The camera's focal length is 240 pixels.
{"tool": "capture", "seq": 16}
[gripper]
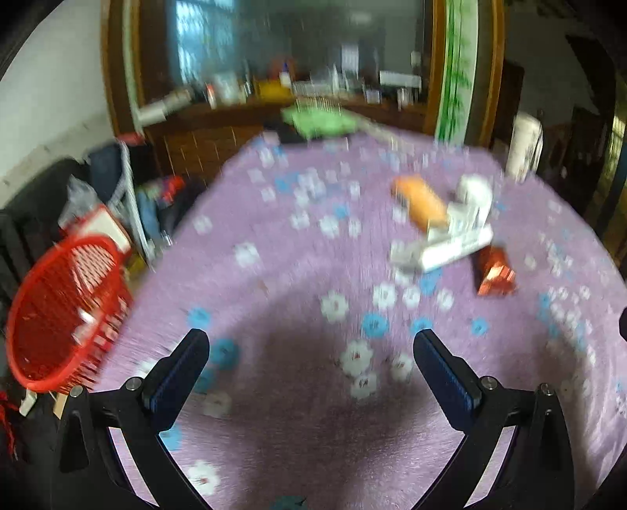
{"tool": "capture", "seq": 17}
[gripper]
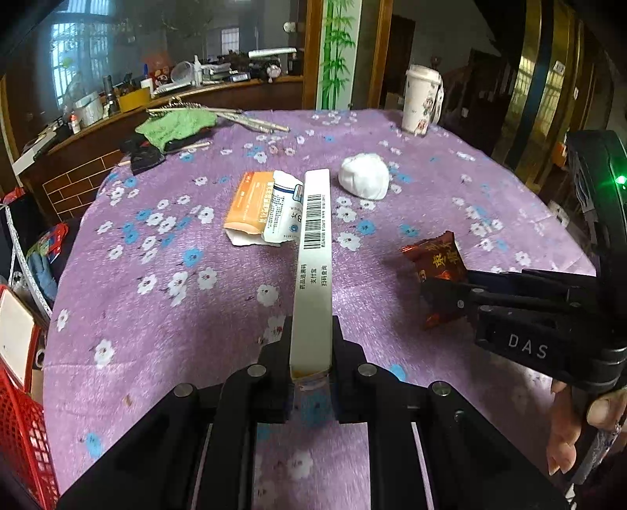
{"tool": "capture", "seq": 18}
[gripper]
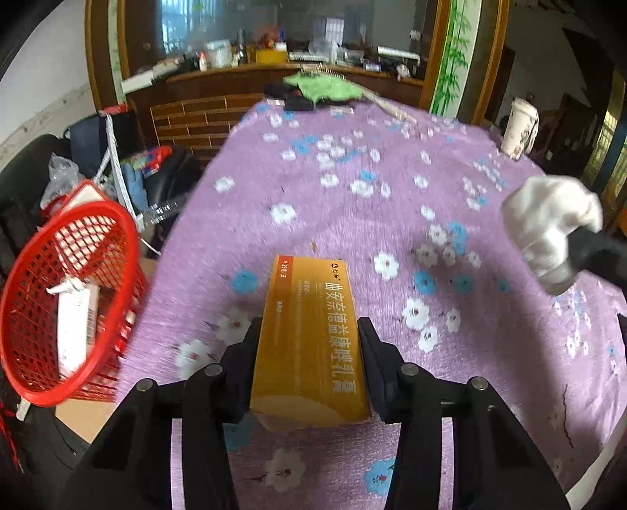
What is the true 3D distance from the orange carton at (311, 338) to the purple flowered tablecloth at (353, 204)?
17.1 centimeters
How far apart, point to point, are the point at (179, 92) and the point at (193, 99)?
7.9 centimeters
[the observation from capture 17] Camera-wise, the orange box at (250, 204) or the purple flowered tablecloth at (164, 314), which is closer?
the purple flowered tablecloth
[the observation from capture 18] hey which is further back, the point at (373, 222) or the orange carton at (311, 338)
the point at (373, 222)
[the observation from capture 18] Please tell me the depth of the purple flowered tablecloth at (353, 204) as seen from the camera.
23.7 centimeters
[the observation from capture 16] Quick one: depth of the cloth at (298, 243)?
24.7 centimeters
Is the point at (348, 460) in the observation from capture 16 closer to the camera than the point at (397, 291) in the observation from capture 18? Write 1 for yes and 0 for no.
1
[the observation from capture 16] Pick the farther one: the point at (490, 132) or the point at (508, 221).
the point at (490, 132)
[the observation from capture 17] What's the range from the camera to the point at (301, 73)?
60.2 centimeters
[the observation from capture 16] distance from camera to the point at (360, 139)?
52.6 centimeters
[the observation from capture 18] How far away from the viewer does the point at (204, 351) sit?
13.3 centimeters
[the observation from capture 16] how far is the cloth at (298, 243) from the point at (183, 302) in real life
12.7 centimeters
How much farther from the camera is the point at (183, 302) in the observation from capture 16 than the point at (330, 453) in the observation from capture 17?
7.4 centimeters
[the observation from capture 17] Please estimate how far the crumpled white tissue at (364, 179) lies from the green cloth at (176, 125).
36.4 centimeters
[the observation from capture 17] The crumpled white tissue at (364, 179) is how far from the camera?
26.5 centimeters
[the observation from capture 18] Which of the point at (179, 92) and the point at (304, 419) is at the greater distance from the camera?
the point at (179, 92)
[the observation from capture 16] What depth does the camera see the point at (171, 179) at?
85.0 centimeters
